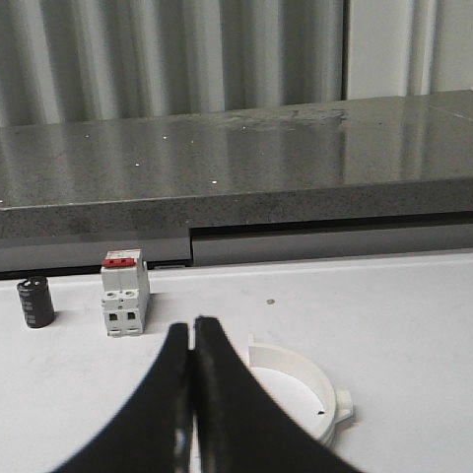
[INFO] width (the small black cylinder) (inches): 1.1
[INFO] length estimate for the small black cylinder (inches): 2.1
[INFO] the small black cylinder distance from viewpoint (inches): 19.4
